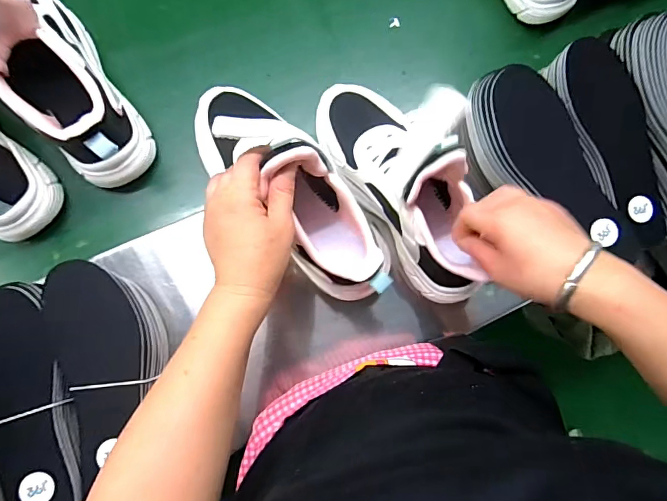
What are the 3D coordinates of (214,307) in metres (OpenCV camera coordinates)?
(-0.083, 0.041, 0.315)

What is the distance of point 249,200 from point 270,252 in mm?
40

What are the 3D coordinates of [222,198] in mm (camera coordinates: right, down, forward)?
(-80, -37, 329)

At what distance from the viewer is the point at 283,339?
0.508m

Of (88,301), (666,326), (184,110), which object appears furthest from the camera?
(184,110)

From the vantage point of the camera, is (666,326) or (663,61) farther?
(663,61)

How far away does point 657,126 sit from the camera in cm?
45.5

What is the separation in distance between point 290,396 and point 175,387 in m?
0.133

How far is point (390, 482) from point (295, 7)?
1.630 feet

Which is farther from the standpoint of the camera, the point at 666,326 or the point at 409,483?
the point at 666,326

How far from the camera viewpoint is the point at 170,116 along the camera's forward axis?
497 millimetres

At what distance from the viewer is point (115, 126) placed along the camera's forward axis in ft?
1.390

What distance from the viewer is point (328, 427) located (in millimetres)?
294

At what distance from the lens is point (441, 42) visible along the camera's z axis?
0.531 m

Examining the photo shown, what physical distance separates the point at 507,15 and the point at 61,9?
1.620ft

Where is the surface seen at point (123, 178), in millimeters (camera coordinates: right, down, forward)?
(-213, -72, 467)

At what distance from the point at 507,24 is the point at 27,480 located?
68.4 centimetres

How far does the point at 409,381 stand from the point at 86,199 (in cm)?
38.0

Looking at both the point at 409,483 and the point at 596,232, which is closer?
the point at 409,483

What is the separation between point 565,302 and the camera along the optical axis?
0.276 meters

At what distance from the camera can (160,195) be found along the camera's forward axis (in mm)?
495

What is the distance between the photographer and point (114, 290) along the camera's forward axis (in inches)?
15.78

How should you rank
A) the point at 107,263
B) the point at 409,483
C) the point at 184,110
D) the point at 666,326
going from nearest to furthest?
the point at 409,483, the point at 666,326, the point at 107,263, the point at 184,110
